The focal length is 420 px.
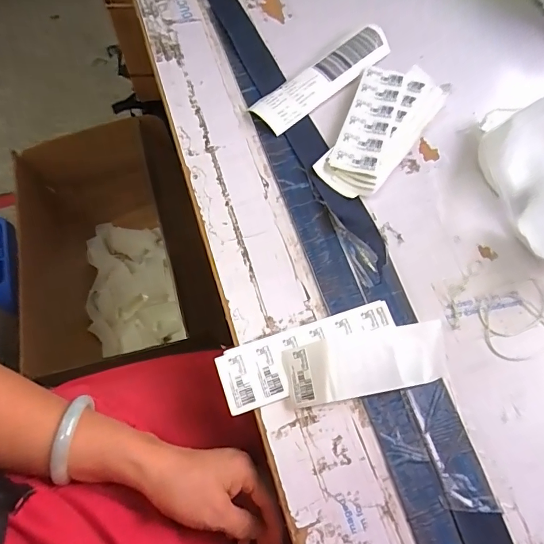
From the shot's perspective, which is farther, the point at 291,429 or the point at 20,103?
the point at 20,103

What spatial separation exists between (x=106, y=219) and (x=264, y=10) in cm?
77.8

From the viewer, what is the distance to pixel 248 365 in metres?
0.367

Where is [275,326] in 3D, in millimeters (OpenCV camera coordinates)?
(3, 51, 387)

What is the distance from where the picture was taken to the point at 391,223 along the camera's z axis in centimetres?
42.0

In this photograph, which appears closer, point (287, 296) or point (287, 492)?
point (287, 492)

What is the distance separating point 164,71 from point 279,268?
298mm

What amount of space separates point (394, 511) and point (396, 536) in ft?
0.057

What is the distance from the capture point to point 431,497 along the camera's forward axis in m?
0.332

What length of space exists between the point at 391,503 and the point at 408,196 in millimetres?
285

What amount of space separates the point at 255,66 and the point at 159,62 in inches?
4.63

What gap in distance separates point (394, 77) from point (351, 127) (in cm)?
9.1

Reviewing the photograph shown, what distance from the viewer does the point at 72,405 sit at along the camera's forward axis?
0.342 meters

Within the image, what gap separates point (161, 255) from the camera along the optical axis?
1.178 meters

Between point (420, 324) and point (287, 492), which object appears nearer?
point (287, 492)

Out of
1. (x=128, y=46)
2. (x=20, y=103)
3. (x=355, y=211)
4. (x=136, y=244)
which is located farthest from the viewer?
(x=20, y=103)

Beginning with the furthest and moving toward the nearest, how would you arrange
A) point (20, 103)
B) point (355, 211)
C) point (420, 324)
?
point (20, 103), point (355, 211), point (420, 324)

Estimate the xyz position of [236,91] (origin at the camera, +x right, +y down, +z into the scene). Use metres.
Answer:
(-0.042, -0.213, 0.491)

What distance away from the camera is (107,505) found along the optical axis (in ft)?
1.118

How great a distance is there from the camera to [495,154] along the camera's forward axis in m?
0.405

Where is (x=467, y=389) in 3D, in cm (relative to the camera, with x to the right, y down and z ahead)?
(17.2, 10.3, 36.5)

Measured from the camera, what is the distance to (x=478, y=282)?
40.1cm

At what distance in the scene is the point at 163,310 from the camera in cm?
110.4
